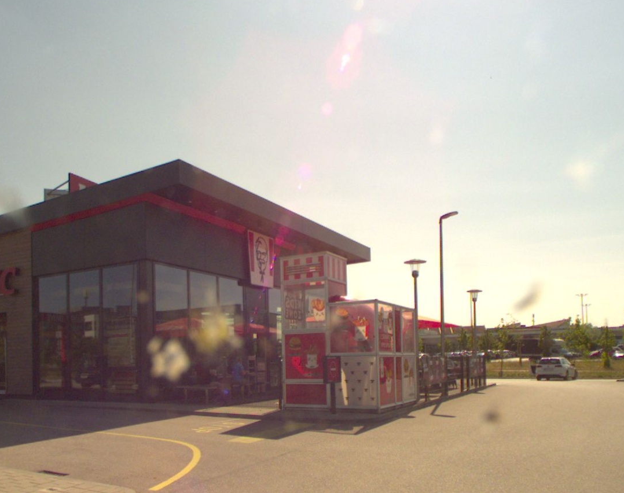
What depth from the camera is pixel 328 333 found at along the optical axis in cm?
1328

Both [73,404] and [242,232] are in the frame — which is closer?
[73,404]

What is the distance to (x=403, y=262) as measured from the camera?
17.1 metres

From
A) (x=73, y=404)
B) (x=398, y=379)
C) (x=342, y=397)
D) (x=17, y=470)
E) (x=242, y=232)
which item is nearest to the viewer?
(x=17, y=470)

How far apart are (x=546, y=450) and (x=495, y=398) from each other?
9630 millimetres

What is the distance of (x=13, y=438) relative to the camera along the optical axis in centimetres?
908

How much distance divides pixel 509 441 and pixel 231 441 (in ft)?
15.3

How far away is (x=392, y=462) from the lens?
753cm

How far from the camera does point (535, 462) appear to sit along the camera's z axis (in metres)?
7.73

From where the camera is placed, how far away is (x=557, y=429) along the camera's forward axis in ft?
36.6

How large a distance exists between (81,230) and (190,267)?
11.8ft

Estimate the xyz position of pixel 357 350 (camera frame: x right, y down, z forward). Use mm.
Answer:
(1156, 2702, 14848)

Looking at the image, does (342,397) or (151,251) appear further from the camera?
(151,251)

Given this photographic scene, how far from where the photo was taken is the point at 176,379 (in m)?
17.9

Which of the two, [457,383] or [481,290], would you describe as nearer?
[457,383]

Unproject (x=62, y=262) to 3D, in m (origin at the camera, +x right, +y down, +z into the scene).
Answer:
(-8.02, 0.43, 17.29)

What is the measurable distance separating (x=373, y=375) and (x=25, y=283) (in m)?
12.4

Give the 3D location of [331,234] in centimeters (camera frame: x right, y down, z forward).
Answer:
(71, -46, 2418)

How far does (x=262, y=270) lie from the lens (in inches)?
841

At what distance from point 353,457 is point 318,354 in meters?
5.62

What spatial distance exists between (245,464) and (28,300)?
45.1 ft

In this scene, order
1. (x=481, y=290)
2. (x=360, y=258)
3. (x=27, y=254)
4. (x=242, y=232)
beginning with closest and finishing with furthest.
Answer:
(x=27, y=254), (x=242, y=232), (x=481, y=290), (x=360, y=258)

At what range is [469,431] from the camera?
34.4ft
